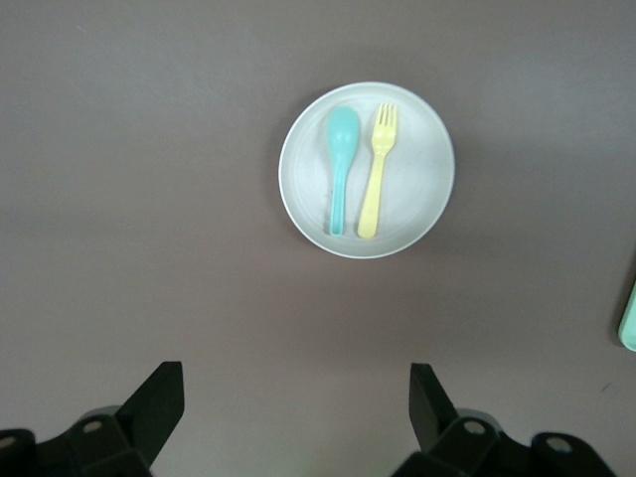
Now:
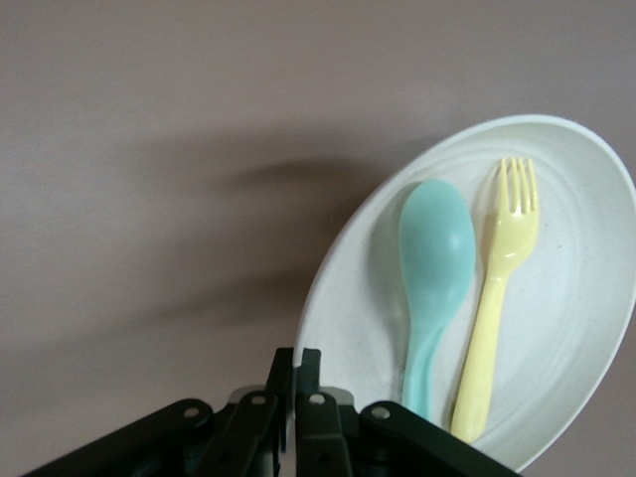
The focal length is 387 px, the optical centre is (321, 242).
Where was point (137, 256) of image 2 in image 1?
[288, 88]
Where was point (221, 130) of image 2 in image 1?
[342, 34]
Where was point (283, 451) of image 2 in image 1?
on the gripper
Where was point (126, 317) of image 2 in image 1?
[275, 117]
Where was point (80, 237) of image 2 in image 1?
[267, 71]
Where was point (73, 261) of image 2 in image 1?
[261, 82]
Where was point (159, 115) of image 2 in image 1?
[316, 20]
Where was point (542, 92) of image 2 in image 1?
[535, 50]
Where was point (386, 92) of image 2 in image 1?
[433, 31]
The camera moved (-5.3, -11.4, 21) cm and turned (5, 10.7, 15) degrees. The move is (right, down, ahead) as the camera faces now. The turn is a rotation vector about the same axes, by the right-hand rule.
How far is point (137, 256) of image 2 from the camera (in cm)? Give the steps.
Match in image 1: (288, 88)
Lens distortion: small
With the camera's turn undone = (288, 88) rotated by (-5, -10.7, -15) degrees = (180, 143)
Shift in y = 143 - 256 = -113 px
Pixels from centre = 143 - 242 = -99 px
Depth = (focal length × move down - pixels from centre × move ahead) / shift = (387 × (-11.4) - (-99) × 21) / (-113) = (-4411.8 - (-2079)) / (-113) = -2332.8 / (-113) = 20.6 cm
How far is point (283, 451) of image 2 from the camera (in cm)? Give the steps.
Match in image 1: it moves with the camera, so can't triangulate
Depth by eye ≈ 13.3 cm
